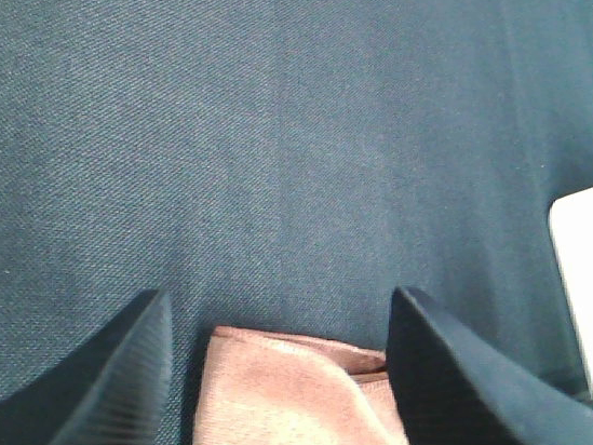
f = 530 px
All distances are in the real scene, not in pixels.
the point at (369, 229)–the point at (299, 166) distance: 70 millimetres
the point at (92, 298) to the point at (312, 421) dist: 120 millimetres
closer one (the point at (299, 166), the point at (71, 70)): The point at (71, 70)
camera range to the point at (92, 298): 238 millimetres
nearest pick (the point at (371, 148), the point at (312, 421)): The point at (312, 421)
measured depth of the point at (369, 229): 365 millimetres
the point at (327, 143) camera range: 354 millimetres
